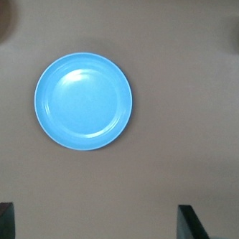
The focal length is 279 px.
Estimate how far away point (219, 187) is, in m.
0.595
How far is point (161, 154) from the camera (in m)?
0.592
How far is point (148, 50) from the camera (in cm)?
57.8
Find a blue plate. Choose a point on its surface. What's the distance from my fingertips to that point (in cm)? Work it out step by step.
Where the fingertips would meet: pixel (98, 211), depth ≈ 16.4 cm
Blue plate: pixel (83, 101), depth ≈ 57.8 cm
Ahead = object depth - fingertip depth = 57.8 - 16.4 = 41.4 cm
Right of the fingertips ≈ -5.8 cm
Down from the fingertips ≈ -7.8 cm
Straight-line distance = √(ahead² + right² + down²) = √(41.4² + (-5.8)² + (-7.8)²) = 42.5 cm
